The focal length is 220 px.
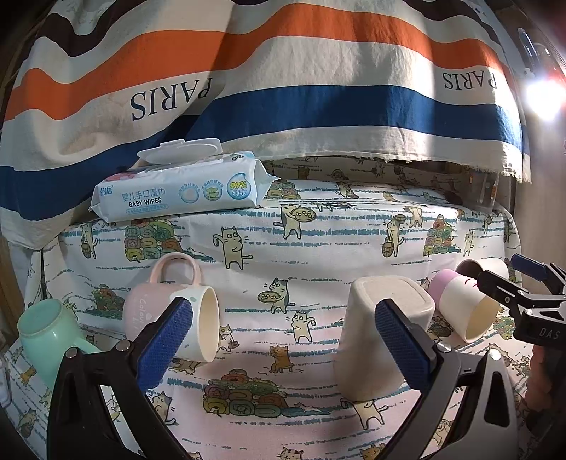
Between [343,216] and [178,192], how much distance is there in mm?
178

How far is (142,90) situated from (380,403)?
40.4 centimetres

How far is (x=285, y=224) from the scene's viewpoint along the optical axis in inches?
9.10

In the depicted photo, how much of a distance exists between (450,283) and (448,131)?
259 mm

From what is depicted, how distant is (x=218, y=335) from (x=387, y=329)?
0.204 metres

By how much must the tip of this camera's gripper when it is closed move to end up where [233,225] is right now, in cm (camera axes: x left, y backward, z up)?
(5.1, -9.3, 4.6)

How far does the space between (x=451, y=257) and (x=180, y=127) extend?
476 millimetres

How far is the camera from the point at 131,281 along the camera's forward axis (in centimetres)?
22.1

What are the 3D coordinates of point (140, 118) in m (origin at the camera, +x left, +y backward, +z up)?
(0.168, -0.189, 0.140)

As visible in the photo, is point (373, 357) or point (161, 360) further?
point (373, 357)

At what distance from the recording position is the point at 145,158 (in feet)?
0.709

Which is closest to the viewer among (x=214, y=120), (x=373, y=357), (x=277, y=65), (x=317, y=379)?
(x=373, y=357)

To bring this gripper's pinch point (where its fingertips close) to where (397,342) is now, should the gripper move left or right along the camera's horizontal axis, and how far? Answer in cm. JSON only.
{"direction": "right", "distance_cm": 5.5}

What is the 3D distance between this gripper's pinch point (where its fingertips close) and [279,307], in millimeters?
145

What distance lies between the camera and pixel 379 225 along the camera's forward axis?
0.808 ft

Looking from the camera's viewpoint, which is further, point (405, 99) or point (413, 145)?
point (413, 145)

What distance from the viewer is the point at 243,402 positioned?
0.490 feet

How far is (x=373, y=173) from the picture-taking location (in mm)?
395

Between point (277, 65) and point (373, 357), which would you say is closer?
point (373, 357)

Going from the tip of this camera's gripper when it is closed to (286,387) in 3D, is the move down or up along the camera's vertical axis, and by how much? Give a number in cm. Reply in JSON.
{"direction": "down", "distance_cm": 10.9}

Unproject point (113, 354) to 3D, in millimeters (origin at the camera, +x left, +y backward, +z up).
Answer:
(65, -55, -46)

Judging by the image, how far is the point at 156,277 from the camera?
0.216 meters

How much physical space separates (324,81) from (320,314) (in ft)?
1.043

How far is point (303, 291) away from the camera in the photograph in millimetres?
263

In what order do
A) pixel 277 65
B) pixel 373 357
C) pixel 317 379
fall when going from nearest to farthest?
pixel 373 357 < pixel 317 379 < pixel 277 65

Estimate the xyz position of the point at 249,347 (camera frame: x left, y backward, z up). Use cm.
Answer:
(3.8, -22.5, -12.8)

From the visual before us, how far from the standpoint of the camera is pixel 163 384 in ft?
0.508
